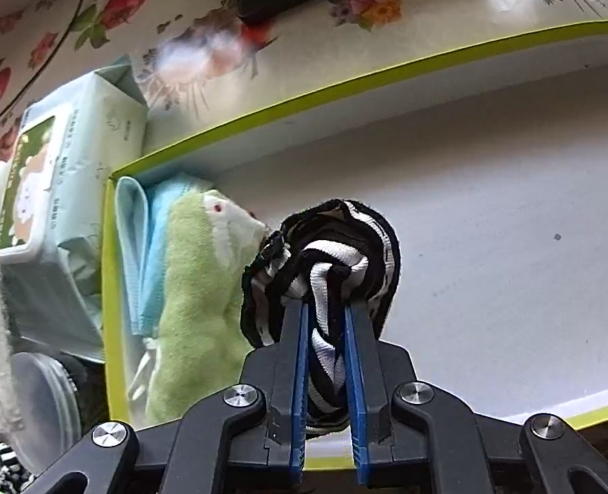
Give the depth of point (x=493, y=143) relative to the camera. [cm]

Close to 17.2 centimeters.

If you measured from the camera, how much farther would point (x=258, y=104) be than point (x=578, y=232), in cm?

By about 8.3 centimeters.

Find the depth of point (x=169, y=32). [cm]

Looks like 28.6 centimeters.

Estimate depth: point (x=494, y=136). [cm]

The camera is 17.3 centimeters from point (x=494, y=136).

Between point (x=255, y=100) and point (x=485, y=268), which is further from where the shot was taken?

It's point (x=255, y=100).

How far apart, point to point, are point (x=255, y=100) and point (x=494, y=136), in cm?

13.6 centimeters

